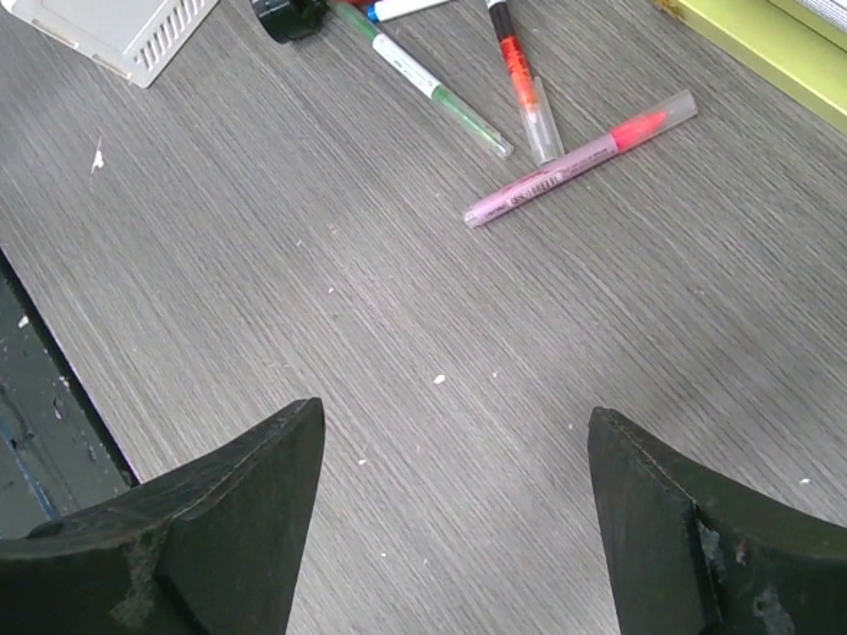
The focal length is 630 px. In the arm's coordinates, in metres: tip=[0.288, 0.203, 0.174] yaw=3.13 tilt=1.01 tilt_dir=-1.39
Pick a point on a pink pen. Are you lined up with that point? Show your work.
Pink pen: at (674, 111)
Spot straight below the gripper: (555, 416)
Offset right in the image: about 0.059 m
Offset up in the image: about 0.139 m
Image right, in the arm's axes = (cos(yaw), sin(yaw)) = (cos(3.13), sin(3.13)) = (-1.000, 0.012)
Image up, in the arm's axes = (-sin(yaw), cos(yaw)) = (-0.012, -1.000)
Move = offset right * image right + offset up * image up = 0.059 * (-1.000, 0.012) + 0.139 * (-0.012, -1.000) = (-0.061, -0.138) m
Target = tip + move = (0.288, 0.203) + (-0.061, -0.138) = (0.227, 0.065) m
Length of the move = sqrt((-0.061)^2 + (-0.138)^2) = 0.151 m
Lined up (within 0.02 m)? 0.151 >= 0.02, so no
